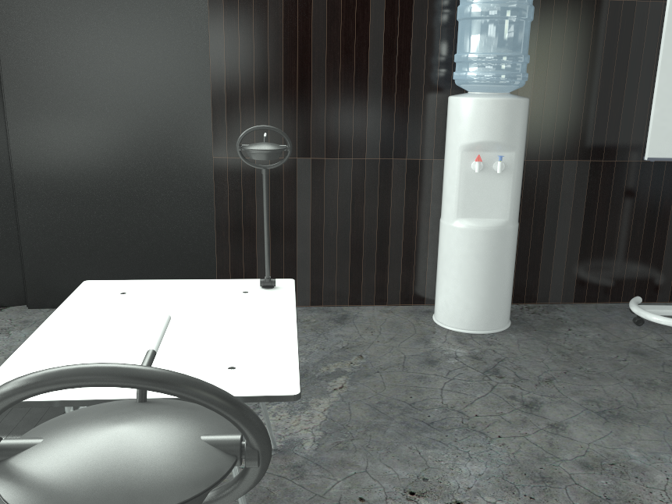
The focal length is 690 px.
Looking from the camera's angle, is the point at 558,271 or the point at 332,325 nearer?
the point at 332,325

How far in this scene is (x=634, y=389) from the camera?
3.07m

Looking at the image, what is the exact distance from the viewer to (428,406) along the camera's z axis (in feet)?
9.53

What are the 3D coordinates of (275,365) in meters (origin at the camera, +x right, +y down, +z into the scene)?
(-0.15, 0.27, 1.67)

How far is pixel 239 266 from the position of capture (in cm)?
400

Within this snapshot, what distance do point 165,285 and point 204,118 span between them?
5.65 ft

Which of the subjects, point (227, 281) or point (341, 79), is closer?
point (227, 281)

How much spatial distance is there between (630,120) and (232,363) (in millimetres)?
3135

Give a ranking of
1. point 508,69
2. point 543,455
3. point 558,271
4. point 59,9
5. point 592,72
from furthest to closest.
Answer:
point 558,271
point 592,72
point 59,9
point 508,69
point 543,455

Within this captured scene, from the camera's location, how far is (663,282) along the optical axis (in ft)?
13.9

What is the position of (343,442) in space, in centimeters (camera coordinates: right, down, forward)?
(3, 72, 262)

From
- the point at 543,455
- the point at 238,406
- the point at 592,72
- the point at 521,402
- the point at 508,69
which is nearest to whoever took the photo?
the point at 238,406

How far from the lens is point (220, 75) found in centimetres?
370

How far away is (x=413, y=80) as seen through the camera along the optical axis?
378cm

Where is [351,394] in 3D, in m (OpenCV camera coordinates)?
(0.07, 0.61, 3.00)

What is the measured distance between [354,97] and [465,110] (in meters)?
0.66

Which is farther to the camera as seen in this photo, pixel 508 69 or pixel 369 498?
pixel 508 69

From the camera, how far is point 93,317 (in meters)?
1.97

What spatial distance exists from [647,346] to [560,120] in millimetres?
1322

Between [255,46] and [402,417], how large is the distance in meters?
2.09

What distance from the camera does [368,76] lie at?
3758 mm

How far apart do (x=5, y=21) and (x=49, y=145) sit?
66cm

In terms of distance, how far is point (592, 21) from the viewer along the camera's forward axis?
3.77 metres
